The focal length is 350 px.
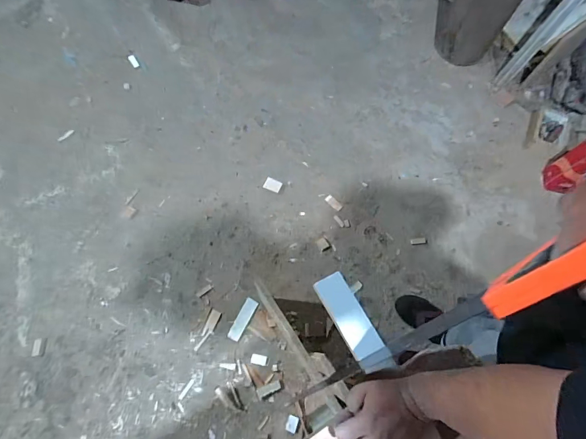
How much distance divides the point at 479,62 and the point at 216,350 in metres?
1.775

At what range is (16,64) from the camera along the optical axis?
5.357 ft

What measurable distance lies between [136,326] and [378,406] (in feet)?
3.362

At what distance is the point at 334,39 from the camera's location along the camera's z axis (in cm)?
169.5

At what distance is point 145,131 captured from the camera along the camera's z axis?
1.501 m

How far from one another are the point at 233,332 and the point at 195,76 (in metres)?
1.180

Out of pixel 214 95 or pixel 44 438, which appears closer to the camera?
pixel 44 438

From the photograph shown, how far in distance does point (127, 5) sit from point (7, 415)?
1799mm

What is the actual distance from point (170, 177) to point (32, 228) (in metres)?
0.545

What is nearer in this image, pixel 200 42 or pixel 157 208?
pixel 157 208

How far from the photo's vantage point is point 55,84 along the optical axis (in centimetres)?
156.3

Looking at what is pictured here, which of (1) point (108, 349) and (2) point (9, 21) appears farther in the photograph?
(2) point (9, 21)

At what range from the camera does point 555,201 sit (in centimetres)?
143.0

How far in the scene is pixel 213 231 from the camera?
4.424 feet

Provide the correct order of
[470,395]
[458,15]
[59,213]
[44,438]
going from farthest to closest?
[458,15], [59,213], [44,438], [470,395]

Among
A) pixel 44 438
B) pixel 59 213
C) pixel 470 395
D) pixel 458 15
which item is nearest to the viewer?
pixel 470 395

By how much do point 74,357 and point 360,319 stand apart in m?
1.109

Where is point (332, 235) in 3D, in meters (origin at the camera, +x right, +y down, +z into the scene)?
(0.157, 0.065, 1.374)

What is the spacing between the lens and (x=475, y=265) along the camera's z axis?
1.325 meters

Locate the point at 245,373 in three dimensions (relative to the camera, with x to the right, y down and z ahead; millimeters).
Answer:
(-162, 524, 1175)

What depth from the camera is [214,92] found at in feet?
5.247

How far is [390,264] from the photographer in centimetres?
134.4

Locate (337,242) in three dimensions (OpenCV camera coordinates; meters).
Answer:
(0.176, 0.091, 1.363)
